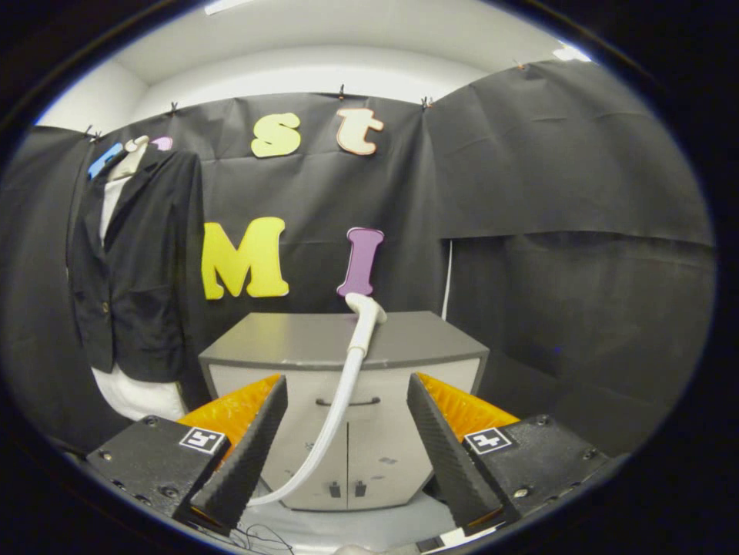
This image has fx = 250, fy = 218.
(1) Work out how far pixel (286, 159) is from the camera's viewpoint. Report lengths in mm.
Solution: 788 mm.
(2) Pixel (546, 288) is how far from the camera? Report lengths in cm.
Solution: 49.3 cm.
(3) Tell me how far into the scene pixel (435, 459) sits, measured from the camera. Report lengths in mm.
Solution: 77 mm.
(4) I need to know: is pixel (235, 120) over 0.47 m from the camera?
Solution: Yes.
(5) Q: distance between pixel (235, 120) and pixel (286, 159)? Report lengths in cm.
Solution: 38.4 cm.
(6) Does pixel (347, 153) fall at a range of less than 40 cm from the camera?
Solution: No.
